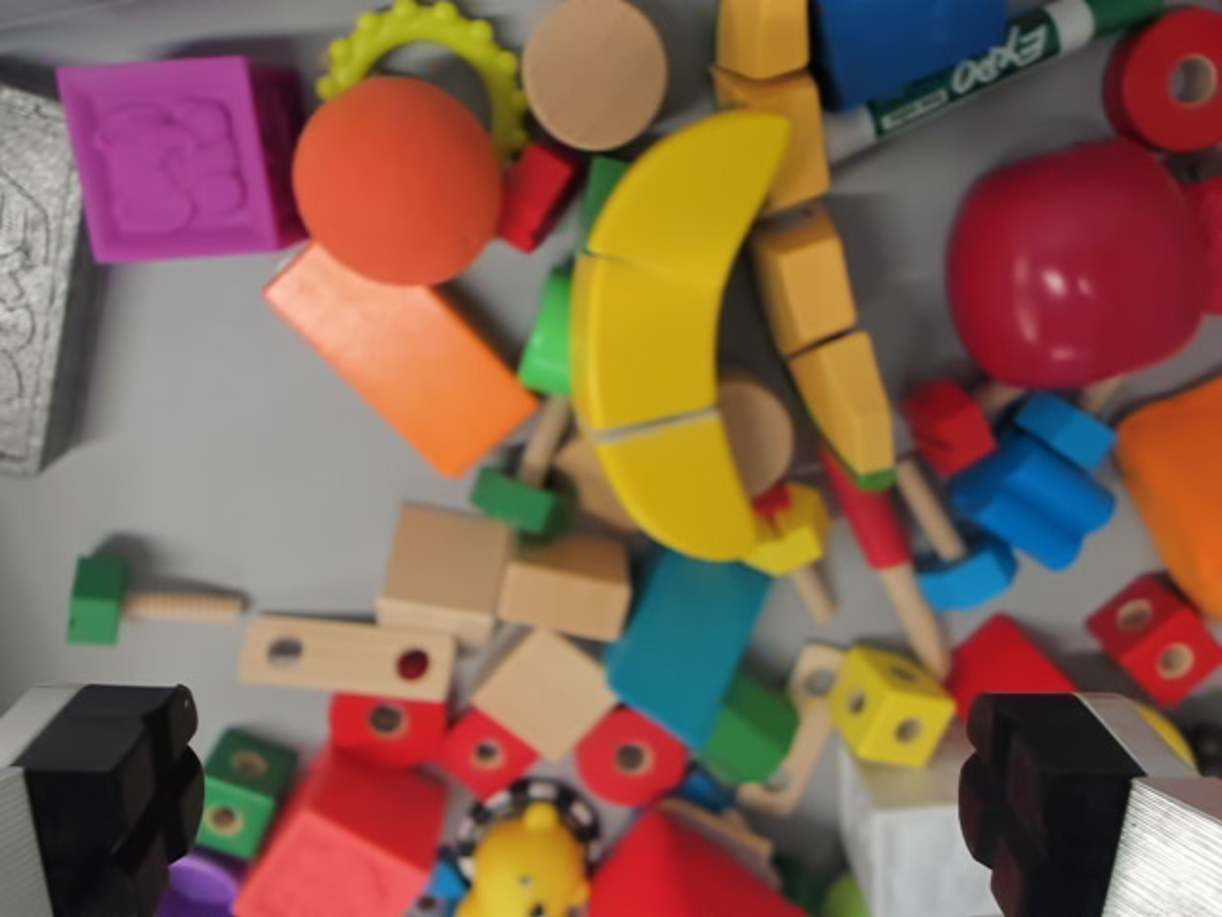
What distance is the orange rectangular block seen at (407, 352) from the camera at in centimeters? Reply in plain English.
It's about 33.3 centimeters away.
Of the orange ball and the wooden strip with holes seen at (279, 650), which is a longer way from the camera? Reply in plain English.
The wooden strip with holes is farther.
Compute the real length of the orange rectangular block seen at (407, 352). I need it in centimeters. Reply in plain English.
9.0 centimeters, roughly.
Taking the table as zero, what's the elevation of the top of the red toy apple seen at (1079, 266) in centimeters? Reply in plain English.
It reaches 7.2 centimeters.
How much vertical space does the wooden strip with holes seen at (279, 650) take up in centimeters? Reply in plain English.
I'd say 2.1 centimeters.
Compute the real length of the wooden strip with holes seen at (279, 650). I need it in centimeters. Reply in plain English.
That's around 8.2 centimeters.
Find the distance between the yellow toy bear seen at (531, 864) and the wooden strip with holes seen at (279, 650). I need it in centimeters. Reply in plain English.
They're about 13.2 centimeters apart.
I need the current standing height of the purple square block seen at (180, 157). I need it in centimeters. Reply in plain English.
It's 5.1 centimeters tall.
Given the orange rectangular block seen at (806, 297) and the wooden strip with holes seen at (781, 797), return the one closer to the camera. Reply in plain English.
The nearer one is the orange rectangular block.
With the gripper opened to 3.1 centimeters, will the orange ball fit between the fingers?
no
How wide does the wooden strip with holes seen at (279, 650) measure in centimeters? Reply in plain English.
It measures about 2.5 centimeters.
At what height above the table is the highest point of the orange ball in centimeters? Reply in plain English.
It reaches 6.9 centimeters.
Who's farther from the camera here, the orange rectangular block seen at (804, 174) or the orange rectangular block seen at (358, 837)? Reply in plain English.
It would be the orange rectangular block seen at (358, 837).
